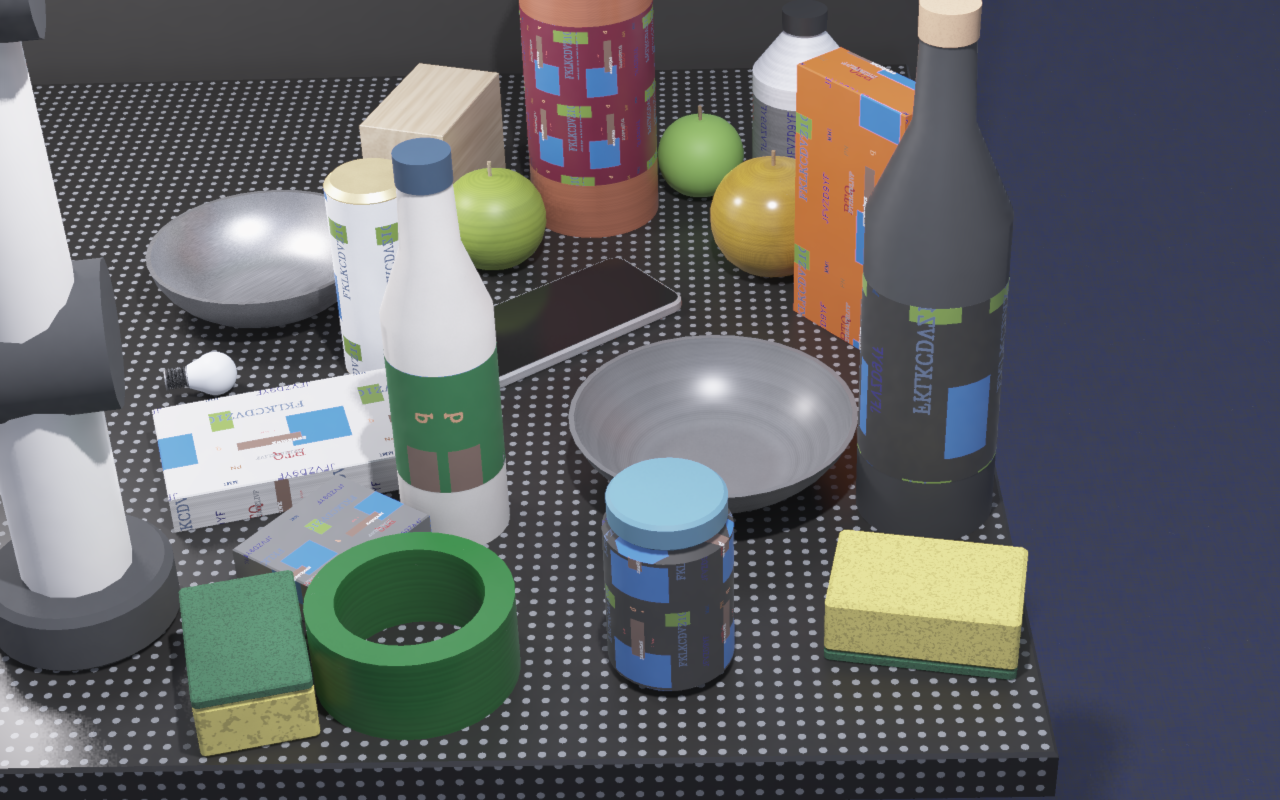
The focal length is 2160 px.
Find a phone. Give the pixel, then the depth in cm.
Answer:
(576, 316), 137.5 cm

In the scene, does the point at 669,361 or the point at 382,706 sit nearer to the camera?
the point at 382,706

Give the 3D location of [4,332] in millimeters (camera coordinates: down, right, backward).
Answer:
(-32, -299, -1017)

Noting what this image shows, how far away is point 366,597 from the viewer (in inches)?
44.04

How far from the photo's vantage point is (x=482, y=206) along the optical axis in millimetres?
1401

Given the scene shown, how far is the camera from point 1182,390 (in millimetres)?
2503

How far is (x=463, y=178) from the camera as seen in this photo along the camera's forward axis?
142.3cm

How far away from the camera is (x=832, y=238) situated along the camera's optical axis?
1.327 m

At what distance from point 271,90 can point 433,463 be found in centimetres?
61.5

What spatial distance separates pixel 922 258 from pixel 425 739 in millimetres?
344

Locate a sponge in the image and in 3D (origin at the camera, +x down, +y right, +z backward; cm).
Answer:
(925,604), at (10.2, 14.3, -108.2)

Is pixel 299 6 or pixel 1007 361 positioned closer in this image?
pixel 299 6

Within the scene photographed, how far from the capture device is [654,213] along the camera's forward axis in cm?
149.6

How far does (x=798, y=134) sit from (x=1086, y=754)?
90.8cm

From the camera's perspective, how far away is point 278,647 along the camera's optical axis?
1.070 metres

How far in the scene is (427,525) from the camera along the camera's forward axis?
1.175 m

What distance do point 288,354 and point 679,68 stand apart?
0.486 m

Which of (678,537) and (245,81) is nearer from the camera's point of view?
(678,537)

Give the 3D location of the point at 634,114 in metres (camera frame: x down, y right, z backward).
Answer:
(-0.189, -0.004, -1.435)
